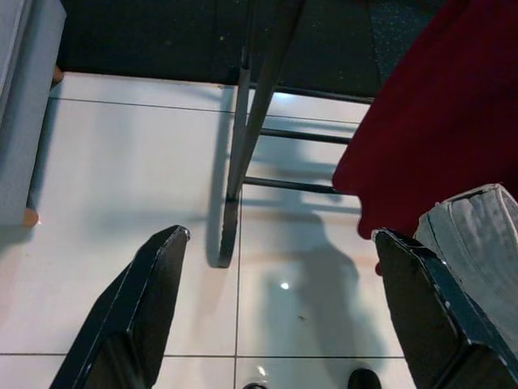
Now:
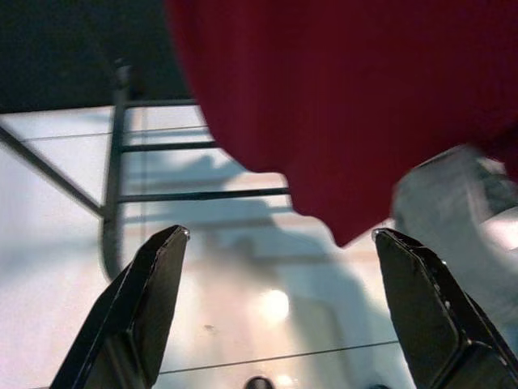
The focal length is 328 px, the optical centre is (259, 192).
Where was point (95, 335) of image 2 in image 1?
on the gripper
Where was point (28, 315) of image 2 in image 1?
hidden
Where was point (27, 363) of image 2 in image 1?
hidden
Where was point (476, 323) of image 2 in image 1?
on the gripper
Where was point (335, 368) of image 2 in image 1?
hidden
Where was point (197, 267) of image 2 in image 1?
[289, 256]
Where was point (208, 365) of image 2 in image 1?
[299, 354]
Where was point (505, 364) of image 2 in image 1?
on the gripper
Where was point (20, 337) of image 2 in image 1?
hidden
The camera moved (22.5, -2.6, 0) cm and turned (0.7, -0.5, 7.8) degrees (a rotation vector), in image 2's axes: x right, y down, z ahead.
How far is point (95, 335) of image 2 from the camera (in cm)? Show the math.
Same point in image 1: it moves with the camera, so can't triangulate
Estimated depth ~ 6.5 cm
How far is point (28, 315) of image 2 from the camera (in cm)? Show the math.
Same point in image 1: hidden, so can't triangulate
Estimated depth ~ 64.1 cm
